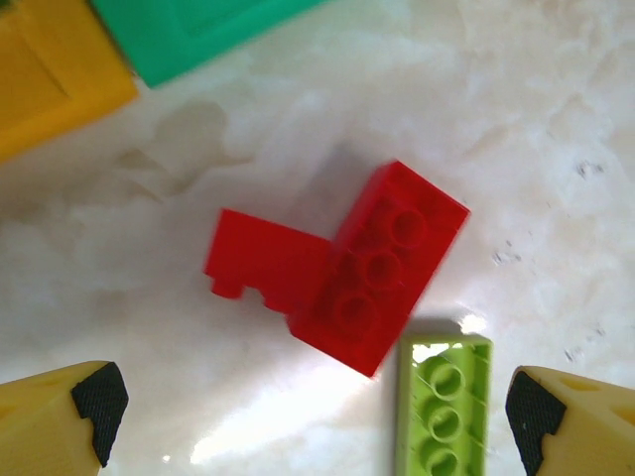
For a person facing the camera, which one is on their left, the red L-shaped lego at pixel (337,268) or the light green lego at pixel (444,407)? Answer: the light green lego
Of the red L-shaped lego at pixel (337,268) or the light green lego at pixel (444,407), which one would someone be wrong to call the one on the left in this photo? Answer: the light green lego
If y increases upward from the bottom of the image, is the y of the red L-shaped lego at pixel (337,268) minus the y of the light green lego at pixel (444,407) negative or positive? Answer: positive
